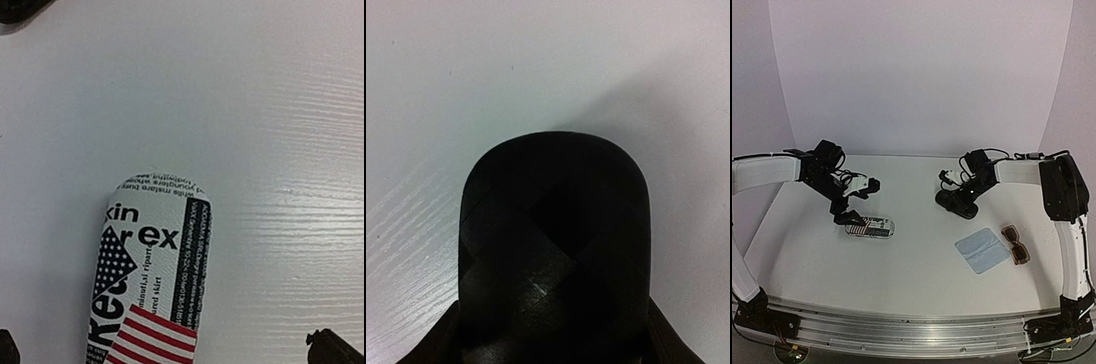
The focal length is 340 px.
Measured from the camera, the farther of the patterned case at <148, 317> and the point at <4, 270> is the point at <4, 270>.
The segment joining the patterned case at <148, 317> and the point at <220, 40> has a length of 202 millimeters.
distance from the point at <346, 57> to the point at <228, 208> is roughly 155 millimeters
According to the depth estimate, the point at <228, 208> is 220 millimeters from the camera.
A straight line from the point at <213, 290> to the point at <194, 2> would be 224 millimeters long.
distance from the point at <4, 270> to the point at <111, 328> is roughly 104 millimeters
